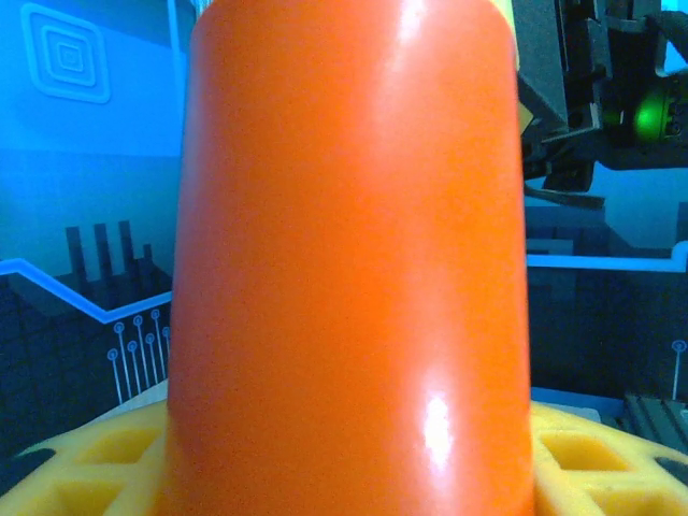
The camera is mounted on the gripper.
Q: Is the point at <668, 427> in excess of 80 centimetres from the lens? Return a boolean.
A: False
Q: How far is the point at <683, 260> from me, looking through this camera (centimeters)? Round it.
A: Looks like 58 centimetres.
Q: How far away does the point at <559, 358> sit from the point where this was shot (centimeters)? Round it.
A: About 67 centimetres.
